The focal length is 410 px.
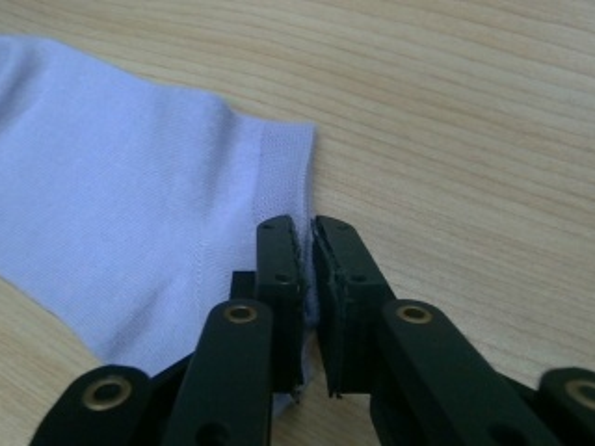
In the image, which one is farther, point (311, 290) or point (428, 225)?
point (428, 225)

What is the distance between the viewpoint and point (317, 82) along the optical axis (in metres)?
0.141

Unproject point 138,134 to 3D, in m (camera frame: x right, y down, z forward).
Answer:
(-0.055, -0.031, 0.136)

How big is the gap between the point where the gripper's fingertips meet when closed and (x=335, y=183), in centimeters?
2.6

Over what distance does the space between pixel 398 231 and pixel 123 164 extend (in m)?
0.091

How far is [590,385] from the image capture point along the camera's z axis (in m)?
0.058

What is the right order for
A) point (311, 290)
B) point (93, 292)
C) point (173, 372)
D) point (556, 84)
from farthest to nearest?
point (556, 84) > point (93, 292) > point (311, 290) > point (173, 372)

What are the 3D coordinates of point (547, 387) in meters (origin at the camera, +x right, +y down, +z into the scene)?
(0.034, 0.023, 0.058)

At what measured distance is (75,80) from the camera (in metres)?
0.144

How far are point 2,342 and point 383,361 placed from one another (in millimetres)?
108

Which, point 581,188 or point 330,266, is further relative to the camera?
point 581,188

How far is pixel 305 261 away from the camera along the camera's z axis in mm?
96

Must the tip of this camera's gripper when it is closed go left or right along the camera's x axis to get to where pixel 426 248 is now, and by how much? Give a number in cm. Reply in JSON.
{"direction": "right", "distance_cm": 3.6}

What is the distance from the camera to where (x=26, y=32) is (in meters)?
0.157

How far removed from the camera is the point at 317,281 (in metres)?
0.090

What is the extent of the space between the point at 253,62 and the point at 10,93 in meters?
0.090

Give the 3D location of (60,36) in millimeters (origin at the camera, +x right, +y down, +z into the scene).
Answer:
(-96, -76, 156)

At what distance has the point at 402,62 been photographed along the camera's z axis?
5.62 inches

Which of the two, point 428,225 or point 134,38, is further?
point 134,38

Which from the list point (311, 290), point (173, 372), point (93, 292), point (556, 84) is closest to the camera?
point (173, 372)

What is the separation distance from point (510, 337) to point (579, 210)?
0.142ft

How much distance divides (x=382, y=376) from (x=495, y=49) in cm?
12.4

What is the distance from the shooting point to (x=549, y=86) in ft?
0.448

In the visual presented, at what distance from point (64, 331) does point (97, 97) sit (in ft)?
0.273

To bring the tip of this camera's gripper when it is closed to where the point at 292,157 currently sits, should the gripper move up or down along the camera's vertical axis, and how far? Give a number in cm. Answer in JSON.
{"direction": "up", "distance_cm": 2.7}

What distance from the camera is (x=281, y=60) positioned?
0.477ft

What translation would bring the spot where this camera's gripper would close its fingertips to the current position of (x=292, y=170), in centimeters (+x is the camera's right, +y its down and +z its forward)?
(-0.2, -2.3, 1.2)
